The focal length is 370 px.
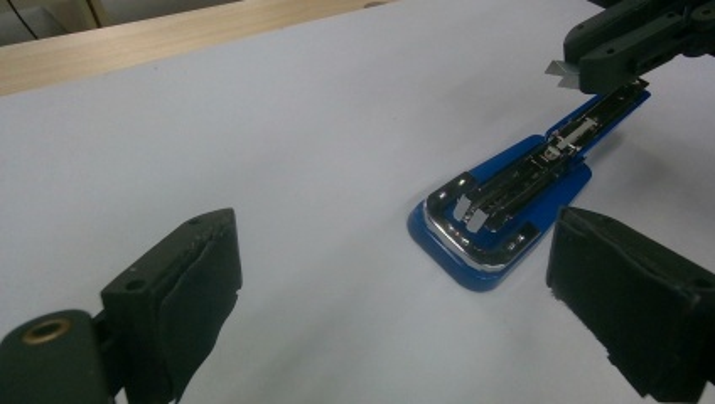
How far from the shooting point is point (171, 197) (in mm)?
193

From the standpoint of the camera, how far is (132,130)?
218 mm

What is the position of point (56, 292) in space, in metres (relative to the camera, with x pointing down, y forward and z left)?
(0.038, 0.155, 0.128)

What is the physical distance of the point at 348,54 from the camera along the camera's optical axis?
30.6 cm

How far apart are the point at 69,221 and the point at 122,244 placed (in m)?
0.03

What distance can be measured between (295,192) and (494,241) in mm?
110

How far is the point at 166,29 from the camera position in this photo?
33.0cm

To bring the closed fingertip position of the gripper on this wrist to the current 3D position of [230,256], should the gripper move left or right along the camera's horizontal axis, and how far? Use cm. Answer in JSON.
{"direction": "left", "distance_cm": 4.0}

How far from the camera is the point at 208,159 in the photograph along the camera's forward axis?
0.698ft

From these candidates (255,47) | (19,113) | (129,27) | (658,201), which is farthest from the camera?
(129,27)

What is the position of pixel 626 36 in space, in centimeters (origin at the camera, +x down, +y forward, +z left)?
(-7.6, 16.5, -12.2)

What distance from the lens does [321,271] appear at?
7.03 inches

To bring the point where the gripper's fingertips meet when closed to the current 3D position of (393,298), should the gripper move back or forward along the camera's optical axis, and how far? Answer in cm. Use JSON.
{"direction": "forward", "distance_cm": 6.1}

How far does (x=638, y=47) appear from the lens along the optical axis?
0.528 feet

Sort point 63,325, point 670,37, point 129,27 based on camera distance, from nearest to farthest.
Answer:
1. point 63,325
2. point 670,37
3. point 129,27

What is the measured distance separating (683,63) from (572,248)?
1.519 feet

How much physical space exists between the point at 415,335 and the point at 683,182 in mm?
244

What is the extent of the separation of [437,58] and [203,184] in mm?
231

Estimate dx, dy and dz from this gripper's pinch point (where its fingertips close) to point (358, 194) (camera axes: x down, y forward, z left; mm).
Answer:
(-12, 100, 9)

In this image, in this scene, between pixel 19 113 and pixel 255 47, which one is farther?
pixel 255 47

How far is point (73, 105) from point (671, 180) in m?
0.41

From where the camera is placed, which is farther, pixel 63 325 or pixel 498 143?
pixel 498 143

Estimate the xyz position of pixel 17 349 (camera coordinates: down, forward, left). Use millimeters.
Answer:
(23, 56, 52)

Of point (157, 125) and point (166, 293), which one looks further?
point (157, 125)

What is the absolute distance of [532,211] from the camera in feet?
0.67

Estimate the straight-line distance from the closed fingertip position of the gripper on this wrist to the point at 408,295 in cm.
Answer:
7.6

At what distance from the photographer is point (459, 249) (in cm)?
17.9
